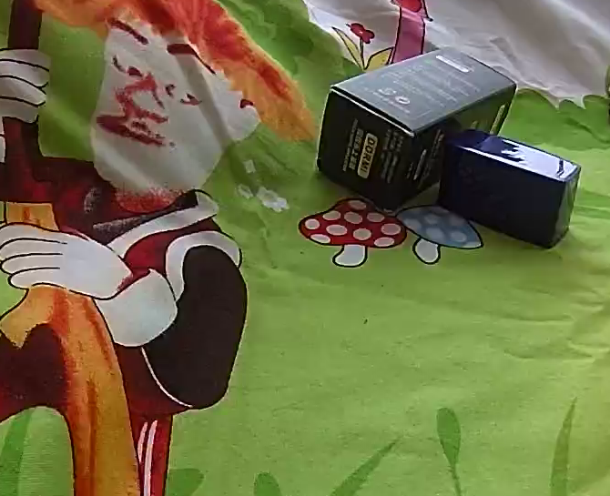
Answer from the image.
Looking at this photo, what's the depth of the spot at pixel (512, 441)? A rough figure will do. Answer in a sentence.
I'd say 13 cm.
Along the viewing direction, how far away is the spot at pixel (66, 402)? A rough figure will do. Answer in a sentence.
That's 11 cm.
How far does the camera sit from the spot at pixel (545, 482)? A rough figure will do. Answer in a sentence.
Its depth is about 12 cm.
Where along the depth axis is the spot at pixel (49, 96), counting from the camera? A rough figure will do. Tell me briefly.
Somewhere near 15 cm.
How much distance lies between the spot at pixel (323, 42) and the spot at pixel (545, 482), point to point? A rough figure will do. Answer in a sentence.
I get 22 cm.
